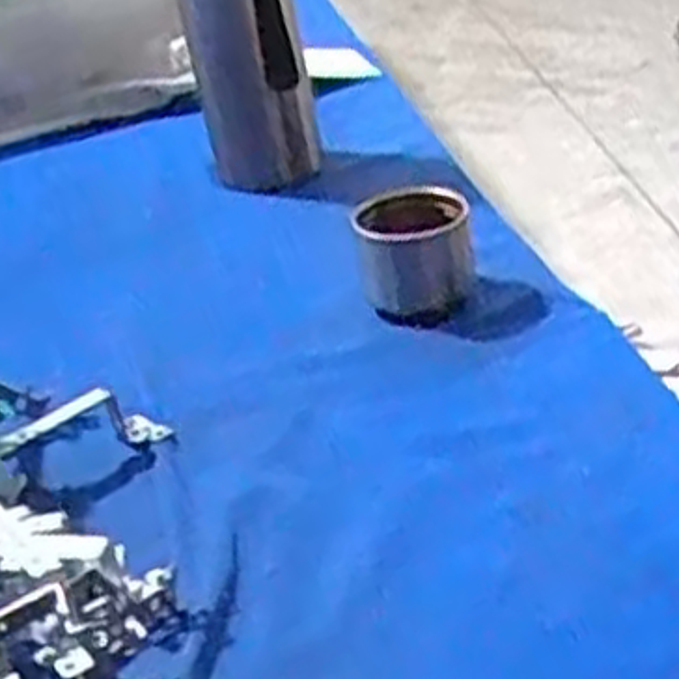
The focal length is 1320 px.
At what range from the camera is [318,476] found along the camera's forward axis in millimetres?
600

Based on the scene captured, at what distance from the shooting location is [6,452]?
1.982 ft

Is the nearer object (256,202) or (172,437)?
(172,437)

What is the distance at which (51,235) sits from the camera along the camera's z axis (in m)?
0.93

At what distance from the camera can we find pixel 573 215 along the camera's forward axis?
2134 millimetres

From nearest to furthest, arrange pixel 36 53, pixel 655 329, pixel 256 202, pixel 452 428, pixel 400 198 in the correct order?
pixel 452 428 → pixel 400 198 → pixel 256 202 → pixel 36 53 → pixel 655 329

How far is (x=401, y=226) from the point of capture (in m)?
0.69

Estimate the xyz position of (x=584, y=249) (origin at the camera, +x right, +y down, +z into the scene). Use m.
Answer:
(0.386, -0.143, 2.061)

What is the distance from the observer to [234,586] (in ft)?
1.75

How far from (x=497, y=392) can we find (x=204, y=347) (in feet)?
0.68

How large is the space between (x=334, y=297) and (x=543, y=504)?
235 mm

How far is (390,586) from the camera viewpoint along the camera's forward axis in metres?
0.54

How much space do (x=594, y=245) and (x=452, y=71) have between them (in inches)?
35.15

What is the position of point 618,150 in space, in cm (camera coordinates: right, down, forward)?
(53.7, -36.5, 252.5)

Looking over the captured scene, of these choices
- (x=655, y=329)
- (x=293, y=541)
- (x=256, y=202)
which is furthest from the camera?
(x=655, y=329)

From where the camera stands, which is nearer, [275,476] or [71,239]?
[275,476]

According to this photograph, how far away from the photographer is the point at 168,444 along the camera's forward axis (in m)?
0.63

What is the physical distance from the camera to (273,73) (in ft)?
3.05

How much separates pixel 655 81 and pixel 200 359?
2278 millimetres

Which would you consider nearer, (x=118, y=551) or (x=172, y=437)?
(x=118, y=551)

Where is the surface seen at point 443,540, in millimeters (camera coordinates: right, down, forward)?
(44, 86, 558)

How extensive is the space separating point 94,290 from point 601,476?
1.381 feet

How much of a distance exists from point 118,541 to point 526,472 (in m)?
0.18
